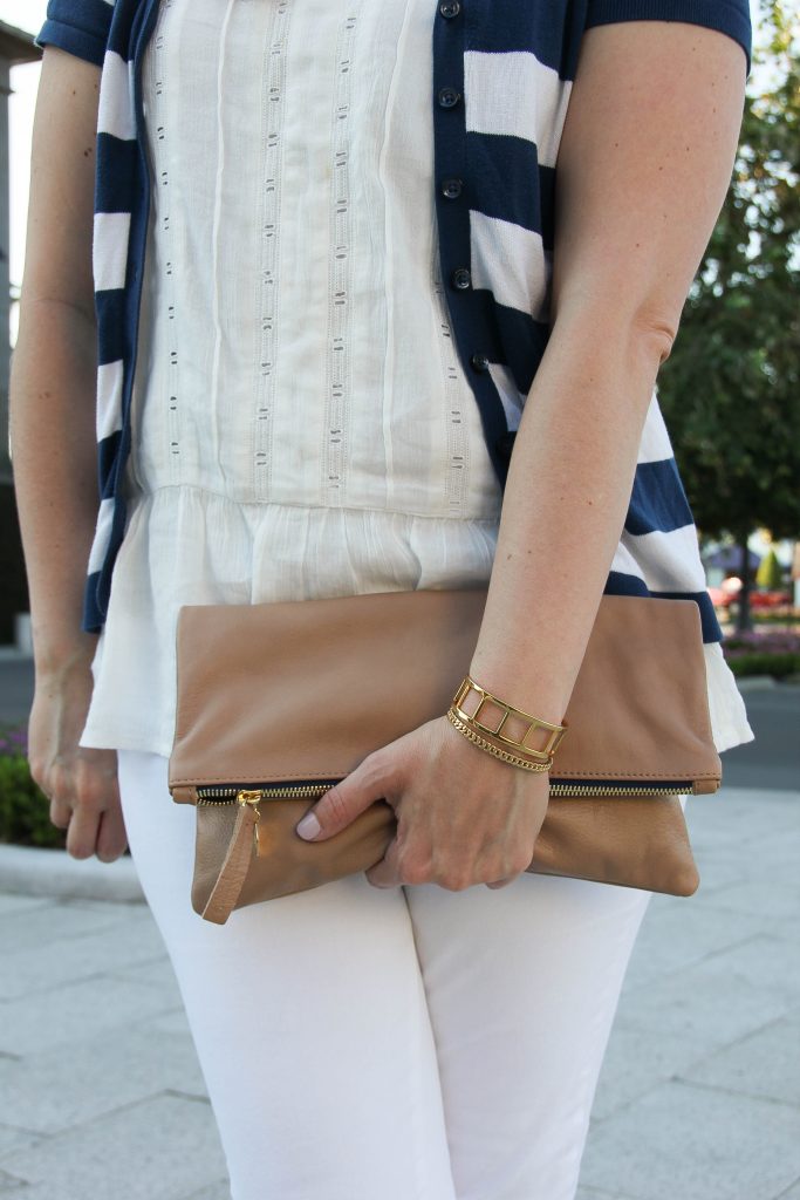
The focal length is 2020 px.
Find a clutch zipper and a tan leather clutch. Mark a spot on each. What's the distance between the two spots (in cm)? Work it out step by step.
Clutch zipper: pixel (322, 786), depth ≈ 107.9 cm
Tan leather clutch: pixel (400, 681), depth ≈ 109.7 cm
Offset in the image plane ≈ 6.9 cm
Depth offset = 109.7 - 107.9 = 1.8 cm
Straight-line distance = sqrt(offset in the image plane^2 + depth offset^2) = sqrt(6.9^2 + 1.8^2) = 7.1 cm
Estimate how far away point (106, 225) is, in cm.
121.5
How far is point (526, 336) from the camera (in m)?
1.148
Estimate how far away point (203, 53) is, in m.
1.186
